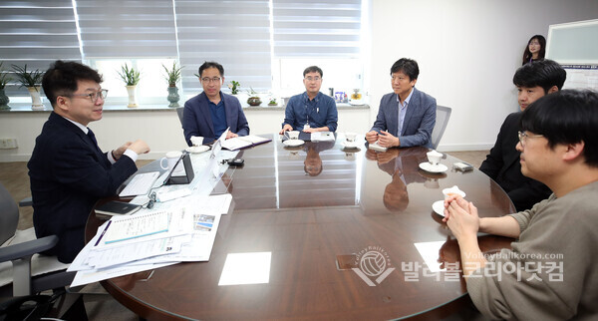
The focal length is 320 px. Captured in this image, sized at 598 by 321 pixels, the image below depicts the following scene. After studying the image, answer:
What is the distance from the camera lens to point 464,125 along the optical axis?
4.64 metres

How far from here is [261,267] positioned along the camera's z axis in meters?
0.89

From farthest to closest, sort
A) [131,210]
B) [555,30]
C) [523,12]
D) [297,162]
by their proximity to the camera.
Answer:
1. [523,12]
2. [555,30]
3. [297,162]
4. [131,210]

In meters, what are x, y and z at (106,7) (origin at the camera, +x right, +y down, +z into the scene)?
(-2.45, -1.95, 4.04)

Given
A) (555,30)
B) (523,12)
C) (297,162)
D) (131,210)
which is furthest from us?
(523,12)

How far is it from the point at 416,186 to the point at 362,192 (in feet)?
0.86

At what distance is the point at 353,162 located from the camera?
1.86 meters

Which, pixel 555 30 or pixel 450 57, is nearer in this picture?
pixel 555 30

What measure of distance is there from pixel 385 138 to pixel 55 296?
1881 millimetres

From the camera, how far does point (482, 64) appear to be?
4438 mm

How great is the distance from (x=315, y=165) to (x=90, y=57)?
13.0 ft

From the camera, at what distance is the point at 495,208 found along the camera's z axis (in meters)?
1.21

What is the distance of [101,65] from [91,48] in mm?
288

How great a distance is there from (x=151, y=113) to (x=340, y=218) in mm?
3838

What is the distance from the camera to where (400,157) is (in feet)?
6.41

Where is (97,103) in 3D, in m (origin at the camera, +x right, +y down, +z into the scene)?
(-0.97, -0.27, 1.52)

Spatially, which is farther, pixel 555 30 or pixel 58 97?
pixel 555 30

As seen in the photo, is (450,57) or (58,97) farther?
(450,57)

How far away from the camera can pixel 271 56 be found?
14.3 ft

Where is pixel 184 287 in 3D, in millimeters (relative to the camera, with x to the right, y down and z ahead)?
(-294, 327, 817)

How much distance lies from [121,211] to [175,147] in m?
3.33

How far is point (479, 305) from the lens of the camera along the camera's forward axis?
767 millimetres

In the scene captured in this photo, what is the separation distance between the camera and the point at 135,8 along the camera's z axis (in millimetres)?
4062
